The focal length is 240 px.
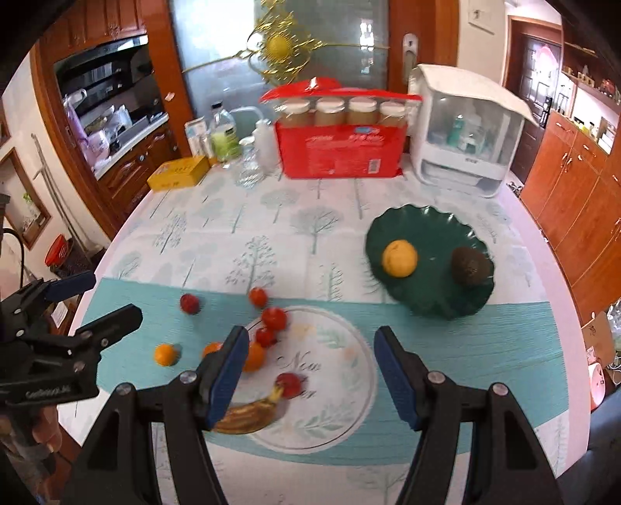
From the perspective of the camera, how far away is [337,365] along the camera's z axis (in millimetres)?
287

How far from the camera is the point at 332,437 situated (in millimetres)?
230

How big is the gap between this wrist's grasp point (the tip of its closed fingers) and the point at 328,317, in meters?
0.20

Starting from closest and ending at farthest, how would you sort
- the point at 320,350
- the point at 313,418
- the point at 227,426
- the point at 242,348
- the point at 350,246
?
the point at 242,348
the point at 227,426
the point at 313,418
the point at 320,350
the point at 350,246

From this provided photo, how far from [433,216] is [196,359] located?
1.584ft

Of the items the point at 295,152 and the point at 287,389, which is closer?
the point at 287,389

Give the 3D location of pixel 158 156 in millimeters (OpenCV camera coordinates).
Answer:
(-1154, -831, 1369)

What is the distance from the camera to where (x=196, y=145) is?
60.7cm

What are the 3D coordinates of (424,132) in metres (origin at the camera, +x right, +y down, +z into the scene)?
(0.246, -0.292, 0.412)

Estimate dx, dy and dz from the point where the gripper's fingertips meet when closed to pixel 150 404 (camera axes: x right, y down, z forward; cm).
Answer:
(-5.7, 1.1, -7.2)

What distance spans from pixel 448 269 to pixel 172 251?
1.713ft

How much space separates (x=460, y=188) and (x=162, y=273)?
0.71 m

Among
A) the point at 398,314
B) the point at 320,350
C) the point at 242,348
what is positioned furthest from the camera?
the point at 398,314

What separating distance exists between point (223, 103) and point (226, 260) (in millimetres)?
527

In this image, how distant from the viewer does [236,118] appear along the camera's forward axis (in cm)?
54.2

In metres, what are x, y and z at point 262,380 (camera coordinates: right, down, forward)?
(-0.064, 0.147, 0.279)

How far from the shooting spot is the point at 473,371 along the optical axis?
10.07 inches

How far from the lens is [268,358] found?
0.30m

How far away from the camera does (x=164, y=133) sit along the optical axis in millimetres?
1378

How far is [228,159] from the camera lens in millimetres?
593

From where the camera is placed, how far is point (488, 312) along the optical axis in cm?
30.6

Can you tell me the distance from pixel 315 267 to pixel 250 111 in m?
0.47

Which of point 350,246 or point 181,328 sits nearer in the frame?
point 181,328

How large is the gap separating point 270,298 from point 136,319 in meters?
0.23

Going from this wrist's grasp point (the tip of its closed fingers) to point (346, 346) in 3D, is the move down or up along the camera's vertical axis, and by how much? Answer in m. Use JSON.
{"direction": "down", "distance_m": 0.070}

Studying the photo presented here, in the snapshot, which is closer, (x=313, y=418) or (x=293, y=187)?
(x=313, y=418)

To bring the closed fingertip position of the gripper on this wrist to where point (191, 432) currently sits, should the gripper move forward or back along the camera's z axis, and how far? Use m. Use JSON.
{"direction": "back", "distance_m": 0.081}
